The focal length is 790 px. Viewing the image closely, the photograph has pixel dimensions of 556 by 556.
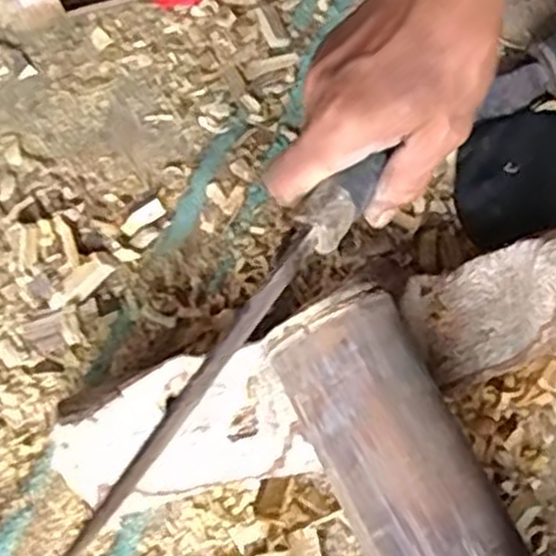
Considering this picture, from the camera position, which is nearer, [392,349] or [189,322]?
[392,349]

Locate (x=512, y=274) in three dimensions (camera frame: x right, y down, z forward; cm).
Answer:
(14.6, -0.2, 48.1)

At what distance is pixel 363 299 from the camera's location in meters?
0.410

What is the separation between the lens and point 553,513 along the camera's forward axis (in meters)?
0.482

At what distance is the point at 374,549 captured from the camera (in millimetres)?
399

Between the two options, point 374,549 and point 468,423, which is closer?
point 374,549

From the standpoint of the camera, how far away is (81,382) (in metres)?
0.533

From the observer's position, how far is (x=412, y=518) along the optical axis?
0.382 metres

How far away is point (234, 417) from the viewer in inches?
18.82

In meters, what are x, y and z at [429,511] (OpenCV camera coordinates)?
(0.073, 0.110, 0.381)

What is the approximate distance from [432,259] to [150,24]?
29.1cm

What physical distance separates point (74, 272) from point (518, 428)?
310 mm

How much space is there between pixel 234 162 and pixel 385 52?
229 millimetres

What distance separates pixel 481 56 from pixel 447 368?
19.4 cm

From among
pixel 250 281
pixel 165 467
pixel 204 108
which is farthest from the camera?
pixel 204 108

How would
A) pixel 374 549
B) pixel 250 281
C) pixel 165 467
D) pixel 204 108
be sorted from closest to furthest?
pixel 374 549, pixel 165 467, pixel 250 281, pixel 204 108

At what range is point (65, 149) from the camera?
591 mm

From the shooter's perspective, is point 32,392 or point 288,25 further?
point 288,25

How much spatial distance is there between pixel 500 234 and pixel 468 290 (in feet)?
0.153

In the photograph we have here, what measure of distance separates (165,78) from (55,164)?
0.341 ft

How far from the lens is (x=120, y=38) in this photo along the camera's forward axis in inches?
24.23

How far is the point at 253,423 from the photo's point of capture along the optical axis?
479 millimetres

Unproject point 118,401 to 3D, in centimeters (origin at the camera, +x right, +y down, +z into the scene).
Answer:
(-8.8, 6.7, 46.2)
